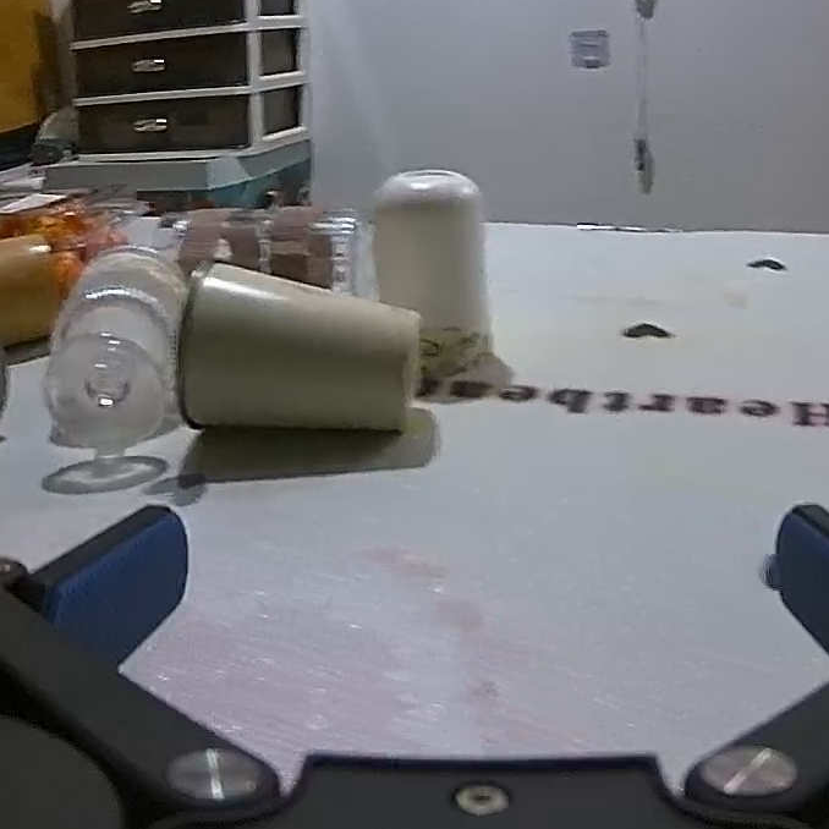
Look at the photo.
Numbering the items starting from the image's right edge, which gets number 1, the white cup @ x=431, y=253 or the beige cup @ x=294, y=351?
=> the white cup
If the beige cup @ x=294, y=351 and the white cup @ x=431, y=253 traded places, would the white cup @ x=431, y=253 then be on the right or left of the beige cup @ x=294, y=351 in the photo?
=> left
